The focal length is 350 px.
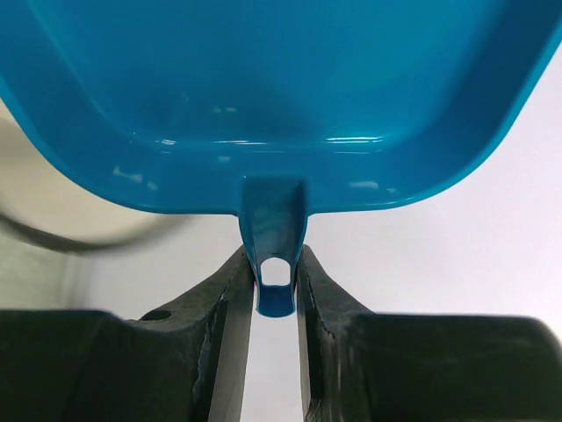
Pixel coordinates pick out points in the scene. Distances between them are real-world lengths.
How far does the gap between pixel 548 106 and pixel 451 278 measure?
0.500 feet

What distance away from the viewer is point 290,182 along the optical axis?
10.1cm

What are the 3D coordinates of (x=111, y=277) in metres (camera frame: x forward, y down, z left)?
(0.480, 0.095, 0.247)

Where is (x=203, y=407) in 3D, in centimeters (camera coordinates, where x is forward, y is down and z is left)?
(7.3, 4.2, 1.8)

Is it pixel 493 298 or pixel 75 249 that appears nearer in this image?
pixel 75 249

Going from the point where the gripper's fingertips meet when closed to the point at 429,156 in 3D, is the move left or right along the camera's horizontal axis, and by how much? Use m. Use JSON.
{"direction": "right", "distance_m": 0.047}

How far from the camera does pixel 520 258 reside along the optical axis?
0.913ft

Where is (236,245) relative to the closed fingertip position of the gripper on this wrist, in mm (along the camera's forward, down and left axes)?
(224, 21, 50)

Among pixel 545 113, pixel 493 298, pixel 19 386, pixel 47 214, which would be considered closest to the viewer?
pixel 19 386

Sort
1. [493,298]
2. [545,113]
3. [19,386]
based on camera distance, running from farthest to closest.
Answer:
[493,298]
[545,113]
[19,386]

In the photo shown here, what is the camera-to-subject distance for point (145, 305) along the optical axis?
44.3 cm

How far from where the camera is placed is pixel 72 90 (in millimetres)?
87

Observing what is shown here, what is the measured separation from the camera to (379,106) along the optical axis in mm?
101

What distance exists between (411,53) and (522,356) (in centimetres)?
8.1

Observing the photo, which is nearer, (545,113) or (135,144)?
(135,144)

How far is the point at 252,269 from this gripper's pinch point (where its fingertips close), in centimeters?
2.2

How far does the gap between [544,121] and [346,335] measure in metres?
0.304

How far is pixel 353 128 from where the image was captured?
0.106 meters

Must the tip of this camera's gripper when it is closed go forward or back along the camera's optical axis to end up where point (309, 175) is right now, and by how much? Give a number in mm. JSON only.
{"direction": "back", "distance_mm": 46}

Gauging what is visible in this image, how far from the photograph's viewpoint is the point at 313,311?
0.261 feet

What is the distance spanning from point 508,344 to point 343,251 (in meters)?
0.294

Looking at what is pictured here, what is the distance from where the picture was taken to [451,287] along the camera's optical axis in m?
0.294

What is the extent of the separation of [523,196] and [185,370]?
301 millimetres

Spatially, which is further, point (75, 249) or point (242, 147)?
point (75, 249)

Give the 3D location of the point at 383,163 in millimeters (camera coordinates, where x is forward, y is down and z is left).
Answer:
(106, -14, -29)

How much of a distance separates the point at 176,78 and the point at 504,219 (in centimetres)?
28.1

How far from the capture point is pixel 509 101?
81 millimetres
